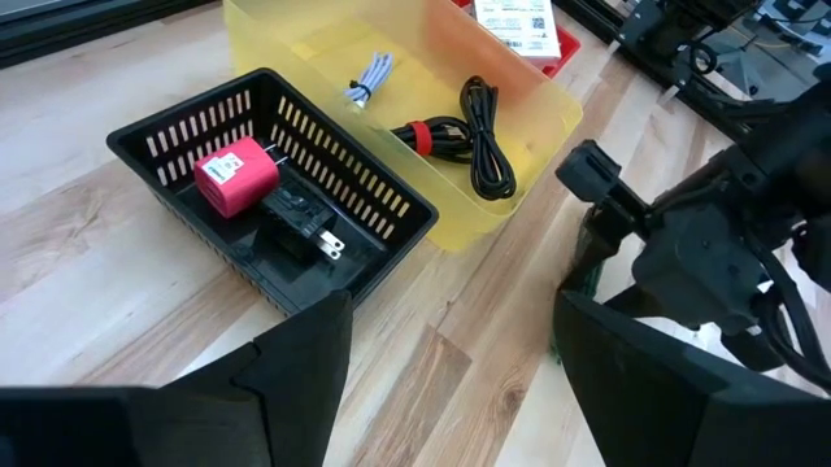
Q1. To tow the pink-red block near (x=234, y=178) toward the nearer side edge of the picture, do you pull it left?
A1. yes

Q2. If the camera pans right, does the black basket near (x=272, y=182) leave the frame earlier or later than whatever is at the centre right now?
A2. earlier

